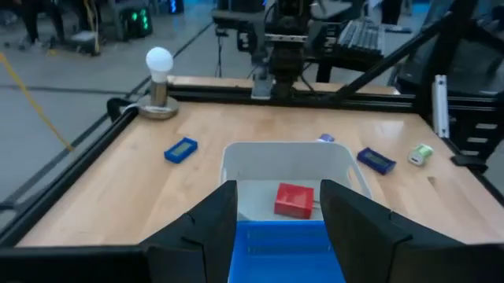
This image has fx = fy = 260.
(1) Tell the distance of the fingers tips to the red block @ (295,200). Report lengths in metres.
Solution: 0.284 metres.
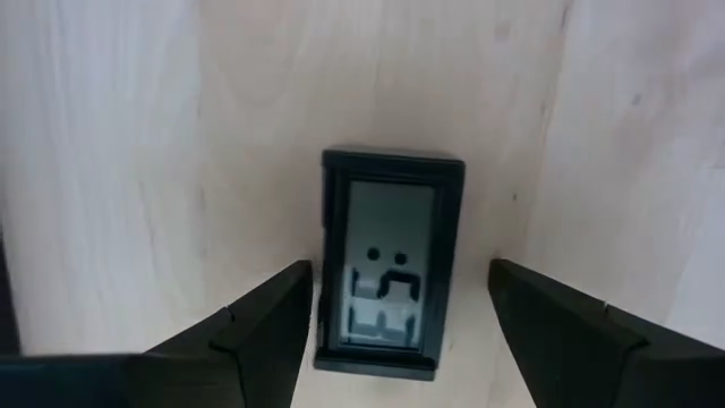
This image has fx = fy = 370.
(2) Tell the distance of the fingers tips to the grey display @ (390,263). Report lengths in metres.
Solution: 0.013 metres.
